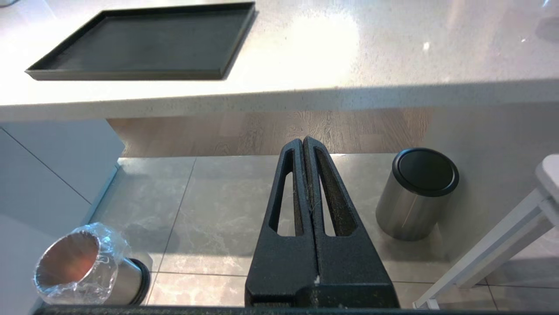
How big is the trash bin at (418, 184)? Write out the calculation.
True span ≈ 34.5 cm
Opposite edges: (390, 235), (437, 151)
Span in pixels = sqrt((437 - 390)^2 + (235 - 151)^2) = 96 px
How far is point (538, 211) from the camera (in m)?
0.417
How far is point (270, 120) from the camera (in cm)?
153.7
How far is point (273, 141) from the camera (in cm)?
143.7
